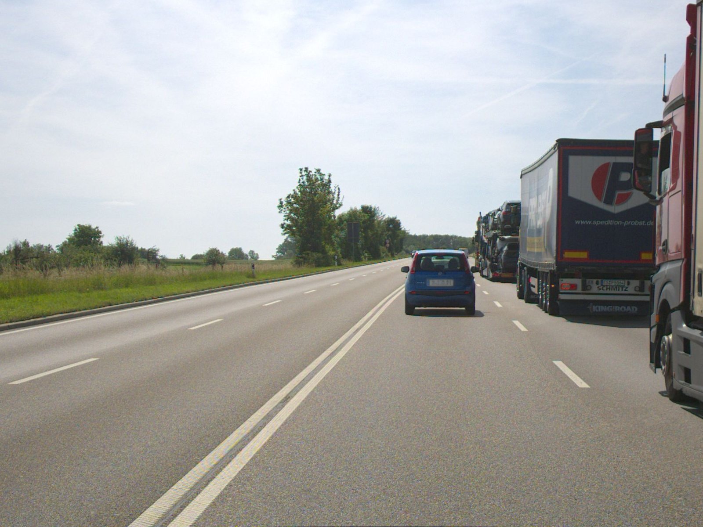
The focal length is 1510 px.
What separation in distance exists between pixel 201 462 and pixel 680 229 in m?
6.52

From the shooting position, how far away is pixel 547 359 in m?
21.5

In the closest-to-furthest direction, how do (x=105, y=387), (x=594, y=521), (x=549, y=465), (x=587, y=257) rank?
(x=594, y=521) → (x=549, y=465) → (x=105, y=387) → (x=587, y=257)

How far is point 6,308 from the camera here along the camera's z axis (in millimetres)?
31052

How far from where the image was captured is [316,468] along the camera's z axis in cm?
1061

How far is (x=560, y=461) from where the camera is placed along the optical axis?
11.1 meters

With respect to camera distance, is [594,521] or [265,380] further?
[265,380]

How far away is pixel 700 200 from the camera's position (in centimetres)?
1415

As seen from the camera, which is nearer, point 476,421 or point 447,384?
point 476,421

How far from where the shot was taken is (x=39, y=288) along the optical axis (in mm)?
37978

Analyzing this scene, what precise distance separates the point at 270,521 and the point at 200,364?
38.0 ft

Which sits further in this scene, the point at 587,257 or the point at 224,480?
the point at 587,257

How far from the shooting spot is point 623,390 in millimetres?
16793

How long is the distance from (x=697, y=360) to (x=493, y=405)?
2117 mm

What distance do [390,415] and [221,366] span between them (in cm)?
636

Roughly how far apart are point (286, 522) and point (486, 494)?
1.69m

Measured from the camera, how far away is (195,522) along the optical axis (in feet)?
27.7

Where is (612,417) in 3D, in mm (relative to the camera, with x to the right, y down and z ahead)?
(2439, 1432, 14047)

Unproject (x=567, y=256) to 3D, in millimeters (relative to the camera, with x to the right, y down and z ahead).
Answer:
(4668, -145, 32408)

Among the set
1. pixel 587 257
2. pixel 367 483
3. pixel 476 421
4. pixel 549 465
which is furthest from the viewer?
pixel 587 257

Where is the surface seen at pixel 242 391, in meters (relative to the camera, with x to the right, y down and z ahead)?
(-1.19, 1.38, 16.41)

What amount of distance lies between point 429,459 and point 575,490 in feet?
5.39

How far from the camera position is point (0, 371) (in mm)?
18924
